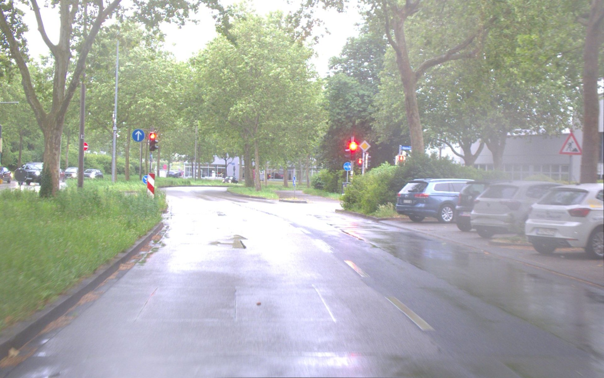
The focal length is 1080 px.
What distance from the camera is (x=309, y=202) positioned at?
62014 millimetres

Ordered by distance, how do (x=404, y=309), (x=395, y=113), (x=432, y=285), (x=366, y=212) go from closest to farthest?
1. (x=404, y=309)
2. (x=432, y=285)
3. (x=366, y=212)
4. (x=395, y=113)

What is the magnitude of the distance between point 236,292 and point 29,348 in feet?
14.9

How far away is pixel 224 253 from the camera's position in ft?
62.6

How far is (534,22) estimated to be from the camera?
117 feet

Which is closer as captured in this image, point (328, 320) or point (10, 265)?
point (328, 320)

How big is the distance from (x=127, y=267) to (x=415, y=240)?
2010 centimetres

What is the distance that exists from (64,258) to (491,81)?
30.5m

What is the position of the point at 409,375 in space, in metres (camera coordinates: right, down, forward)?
(0.79, 1.37, 7.79)

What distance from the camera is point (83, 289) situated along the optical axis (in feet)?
40.0

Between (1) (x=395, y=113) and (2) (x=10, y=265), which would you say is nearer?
(2) (x=10, y=265)

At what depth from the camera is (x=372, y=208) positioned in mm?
40256

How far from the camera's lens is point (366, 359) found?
27.6ft

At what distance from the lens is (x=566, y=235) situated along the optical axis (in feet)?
67.7

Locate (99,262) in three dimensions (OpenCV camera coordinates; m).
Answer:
(-2.64, 1.01, 14.18)

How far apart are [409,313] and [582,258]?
10572 mm

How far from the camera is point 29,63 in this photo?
38839 mm

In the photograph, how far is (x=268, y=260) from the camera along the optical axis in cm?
1774

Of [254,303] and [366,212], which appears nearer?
[254,303]

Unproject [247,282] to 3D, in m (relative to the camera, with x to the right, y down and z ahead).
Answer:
(-0.71, 1.29, 14.44)

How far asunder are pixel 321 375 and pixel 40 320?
3.13 m

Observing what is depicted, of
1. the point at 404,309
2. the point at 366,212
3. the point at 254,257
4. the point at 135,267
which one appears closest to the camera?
the point at 404,309

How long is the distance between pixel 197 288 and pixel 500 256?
9.86m
